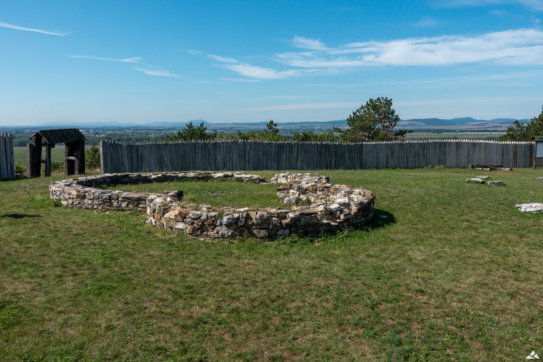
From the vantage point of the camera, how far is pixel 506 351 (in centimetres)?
445

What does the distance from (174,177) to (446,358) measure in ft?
45.1

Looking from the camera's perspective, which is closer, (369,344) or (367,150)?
(369,344)

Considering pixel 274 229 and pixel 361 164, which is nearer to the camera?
pixel 274 229

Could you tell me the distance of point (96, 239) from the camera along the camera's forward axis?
26.9 feet

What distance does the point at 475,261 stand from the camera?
709cm

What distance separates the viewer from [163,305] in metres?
5.43

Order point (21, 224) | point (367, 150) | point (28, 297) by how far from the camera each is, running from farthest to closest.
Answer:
point (367, 150) → point (21, 224) → point (28, 297)

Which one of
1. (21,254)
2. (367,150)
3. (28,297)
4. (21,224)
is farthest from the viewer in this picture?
(367,150)

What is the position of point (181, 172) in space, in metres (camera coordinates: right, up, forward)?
(-4.16, 0.37, 16.91)

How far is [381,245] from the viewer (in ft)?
26.2

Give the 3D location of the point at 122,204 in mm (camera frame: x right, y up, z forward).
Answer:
(-4383, -704, 10711)

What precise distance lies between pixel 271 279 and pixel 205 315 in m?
1.49

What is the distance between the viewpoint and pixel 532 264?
6.95m

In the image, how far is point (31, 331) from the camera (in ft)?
15.5

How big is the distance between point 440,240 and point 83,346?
7.27 metres

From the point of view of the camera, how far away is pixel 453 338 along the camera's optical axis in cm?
471

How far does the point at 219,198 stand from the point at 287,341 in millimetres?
7880

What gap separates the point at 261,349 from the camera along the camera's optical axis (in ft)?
14.9

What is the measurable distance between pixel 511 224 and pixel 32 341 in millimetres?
10335

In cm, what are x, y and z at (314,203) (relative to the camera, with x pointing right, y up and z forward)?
(131, -69, 1109)

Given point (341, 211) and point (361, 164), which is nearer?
point (341, 211)

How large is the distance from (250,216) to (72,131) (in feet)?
50.0
